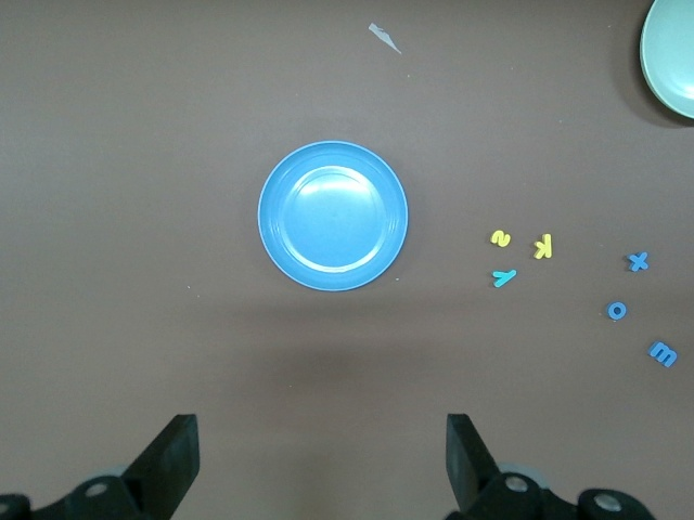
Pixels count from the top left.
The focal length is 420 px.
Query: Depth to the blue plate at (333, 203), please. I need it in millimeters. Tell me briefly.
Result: From where the picture was taken, the blue plate at (333, 203) is about 564 mm away.
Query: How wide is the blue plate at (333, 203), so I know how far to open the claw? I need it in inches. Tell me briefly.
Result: The physical width of the blue plate at (333, 203) comes out to 7.7 in.
